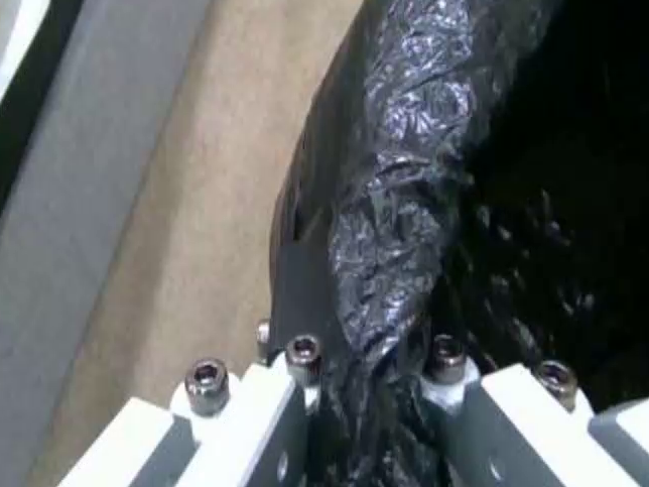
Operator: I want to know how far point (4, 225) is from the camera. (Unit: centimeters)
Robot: 41.2 centimeters.
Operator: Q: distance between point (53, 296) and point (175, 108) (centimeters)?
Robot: 26.6 centimeters.
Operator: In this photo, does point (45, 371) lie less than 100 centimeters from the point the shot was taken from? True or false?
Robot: True.
